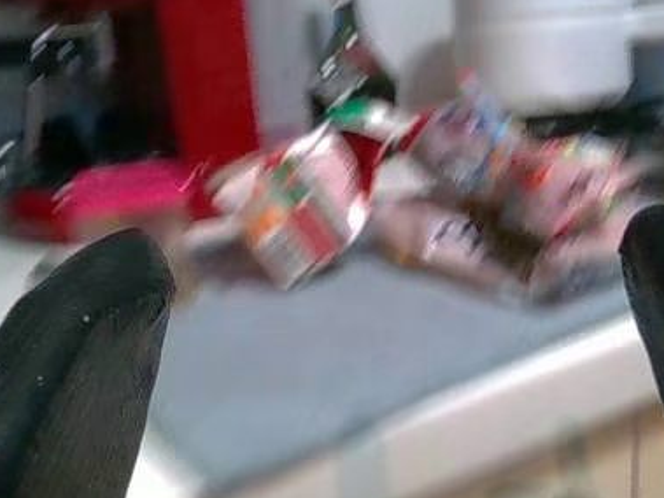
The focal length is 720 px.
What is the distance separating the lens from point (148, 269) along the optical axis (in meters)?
0.092

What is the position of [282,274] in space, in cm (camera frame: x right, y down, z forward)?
(-2.7, 1.4, 39.9)

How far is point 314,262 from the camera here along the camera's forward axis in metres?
0.402

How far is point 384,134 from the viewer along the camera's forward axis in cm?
39.5

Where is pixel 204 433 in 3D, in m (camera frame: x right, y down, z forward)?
(-0.046, 0.067, 0.262)

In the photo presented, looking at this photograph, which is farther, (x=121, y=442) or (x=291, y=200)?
(x=291, y=200)

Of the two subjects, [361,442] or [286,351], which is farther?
[286,351]

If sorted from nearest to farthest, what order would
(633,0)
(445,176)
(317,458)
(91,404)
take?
(91,404) < (317,458) < (445,176) < (633,0)

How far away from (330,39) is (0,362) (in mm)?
740

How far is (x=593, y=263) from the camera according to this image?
34.0cm

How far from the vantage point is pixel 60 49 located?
0.573 m

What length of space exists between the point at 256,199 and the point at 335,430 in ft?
0.526

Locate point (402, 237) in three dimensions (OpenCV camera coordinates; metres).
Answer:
(0.040, -0.006, 0.410)

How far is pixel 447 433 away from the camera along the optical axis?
0.282 meters

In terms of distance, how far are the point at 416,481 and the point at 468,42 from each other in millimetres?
562

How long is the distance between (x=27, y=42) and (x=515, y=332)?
474 millimetres

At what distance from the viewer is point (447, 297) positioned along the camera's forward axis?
36.2 centimetres

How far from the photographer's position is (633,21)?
2.297 feet

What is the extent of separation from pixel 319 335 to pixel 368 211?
0.100 meters

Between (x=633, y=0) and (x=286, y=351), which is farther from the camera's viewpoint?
(x=633, y=0)

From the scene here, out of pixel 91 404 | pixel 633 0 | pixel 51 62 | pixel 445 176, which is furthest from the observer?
pixel 633 0

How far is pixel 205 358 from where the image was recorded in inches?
12.61

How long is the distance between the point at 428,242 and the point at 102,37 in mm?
357
